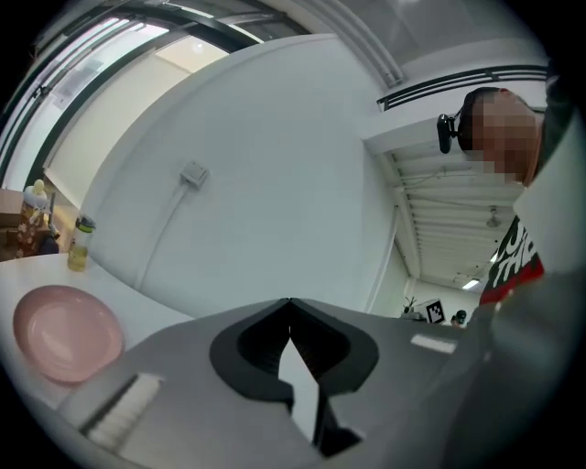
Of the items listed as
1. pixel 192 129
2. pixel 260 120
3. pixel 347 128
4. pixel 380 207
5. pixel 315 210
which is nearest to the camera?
pixel 192 129

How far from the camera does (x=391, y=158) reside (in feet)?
4.155

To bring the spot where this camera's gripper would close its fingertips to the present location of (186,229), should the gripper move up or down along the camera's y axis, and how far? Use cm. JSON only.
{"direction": "up", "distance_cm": 6.8}

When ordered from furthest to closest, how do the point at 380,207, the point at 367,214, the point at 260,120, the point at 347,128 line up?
the point at 380,207
the point at 367,214
the point at 347,128
the point at 260,120

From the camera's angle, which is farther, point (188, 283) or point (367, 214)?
point (367, 214)

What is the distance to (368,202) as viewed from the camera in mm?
1173

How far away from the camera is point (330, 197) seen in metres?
0.870

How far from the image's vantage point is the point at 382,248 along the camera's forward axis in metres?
1.470

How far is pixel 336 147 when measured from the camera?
878 mm

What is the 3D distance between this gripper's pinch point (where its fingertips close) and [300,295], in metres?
0.754

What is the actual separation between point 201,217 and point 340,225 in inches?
32.80

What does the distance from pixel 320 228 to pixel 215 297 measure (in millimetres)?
671

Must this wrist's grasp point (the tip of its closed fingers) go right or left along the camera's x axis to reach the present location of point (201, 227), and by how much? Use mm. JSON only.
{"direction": "left", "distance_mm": 357}

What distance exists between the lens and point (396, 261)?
8.021 feet

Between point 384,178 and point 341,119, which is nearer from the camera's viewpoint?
point 341,119

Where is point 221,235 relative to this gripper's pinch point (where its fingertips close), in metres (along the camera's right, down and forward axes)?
(-0.294, -0.043, 0.421)

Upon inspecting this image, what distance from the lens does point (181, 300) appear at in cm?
44.5

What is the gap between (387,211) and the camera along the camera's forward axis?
4.895 feet

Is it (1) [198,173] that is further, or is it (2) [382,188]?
(2) [382,188]

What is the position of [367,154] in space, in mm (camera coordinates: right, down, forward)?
(742, -768, 1137)

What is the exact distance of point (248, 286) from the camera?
23.88 inches

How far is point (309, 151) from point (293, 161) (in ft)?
0.503

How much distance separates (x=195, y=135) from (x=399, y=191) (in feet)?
6.565

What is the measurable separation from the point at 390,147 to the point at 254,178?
1273 mm

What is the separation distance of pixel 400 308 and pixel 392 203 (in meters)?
4.008

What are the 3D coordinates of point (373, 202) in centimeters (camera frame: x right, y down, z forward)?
(80.7, -30.0, 123.0)

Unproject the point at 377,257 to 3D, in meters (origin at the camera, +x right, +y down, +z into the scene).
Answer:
(0.981, 0.279, 1.407)
